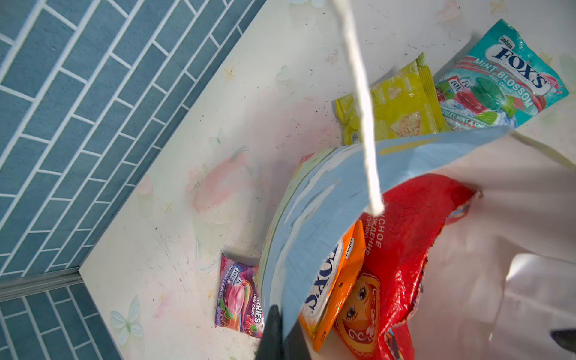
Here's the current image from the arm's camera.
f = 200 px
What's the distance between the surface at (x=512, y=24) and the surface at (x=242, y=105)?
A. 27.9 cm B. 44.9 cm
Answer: B
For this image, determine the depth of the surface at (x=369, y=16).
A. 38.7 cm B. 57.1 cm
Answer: A
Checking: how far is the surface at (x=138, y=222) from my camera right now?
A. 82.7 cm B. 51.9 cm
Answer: B
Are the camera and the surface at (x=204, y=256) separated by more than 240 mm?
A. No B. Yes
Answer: B
